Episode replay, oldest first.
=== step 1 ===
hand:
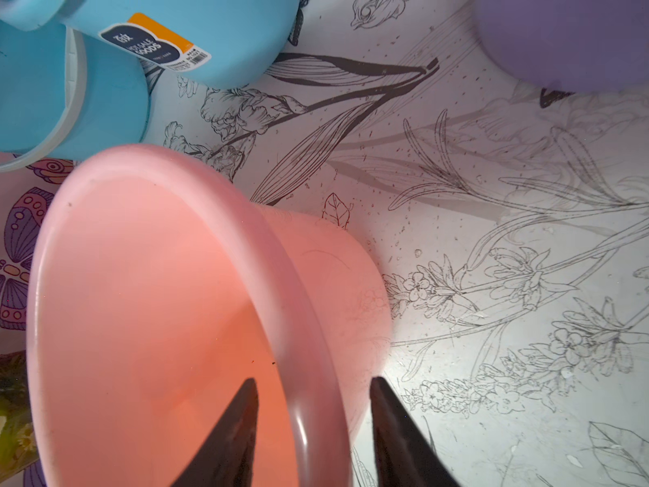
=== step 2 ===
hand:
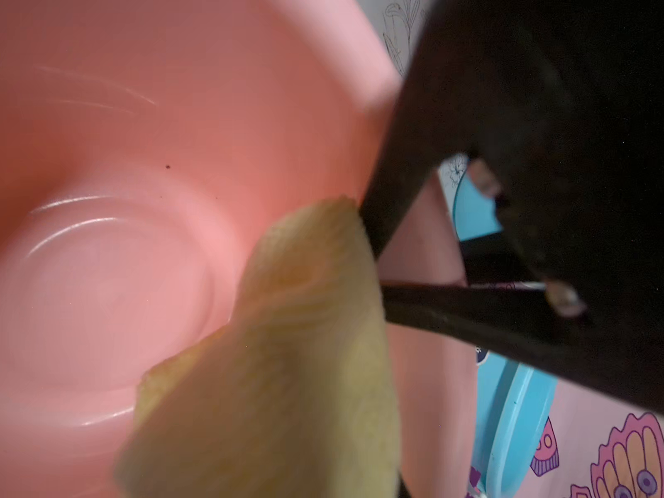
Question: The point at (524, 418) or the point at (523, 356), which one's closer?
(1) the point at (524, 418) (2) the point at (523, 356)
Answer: 2

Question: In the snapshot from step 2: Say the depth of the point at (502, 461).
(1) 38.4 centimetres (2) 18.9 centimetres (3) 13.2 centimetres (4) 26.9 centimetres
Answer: 4

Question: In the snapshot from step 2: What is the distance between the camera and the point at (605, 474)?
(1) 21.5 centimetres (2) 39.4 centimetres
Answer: 2

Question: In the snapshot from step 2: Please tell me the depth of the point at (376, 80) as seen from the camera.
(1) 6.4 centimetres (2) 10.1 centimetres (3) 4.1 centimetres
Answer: 1

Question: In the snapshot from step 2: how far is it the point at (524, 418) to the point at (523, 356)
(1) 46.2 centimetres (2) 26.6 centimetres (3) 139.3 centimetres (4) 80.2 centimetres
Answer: 1

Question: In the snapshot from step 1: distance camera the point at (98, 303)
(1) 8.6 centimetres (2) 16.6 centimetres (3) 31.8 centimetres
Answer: 2

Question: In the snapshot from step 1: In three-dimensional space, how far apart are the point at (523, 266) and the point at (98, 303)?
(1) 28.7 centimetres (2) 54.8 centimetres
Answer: 1

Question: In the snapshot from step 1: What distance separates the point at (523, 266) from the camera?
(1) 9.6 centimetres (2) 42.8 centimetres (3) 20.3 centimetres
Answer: 3

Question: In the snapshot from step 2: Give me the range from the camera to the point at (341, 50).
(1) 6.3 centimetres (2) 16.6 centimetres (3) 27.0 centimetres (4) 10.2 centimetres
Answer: 1

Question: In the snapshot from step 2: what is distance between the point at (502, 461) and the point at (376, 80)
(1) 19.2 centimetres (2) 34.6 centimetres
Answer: 2

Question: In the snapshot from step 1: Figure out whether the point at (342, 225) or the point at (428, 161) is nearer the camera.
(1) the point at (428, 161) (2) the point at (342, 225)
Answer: 1

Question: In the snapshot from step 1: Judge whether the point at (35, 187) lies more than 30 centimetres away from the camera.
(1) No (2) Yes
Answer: 2

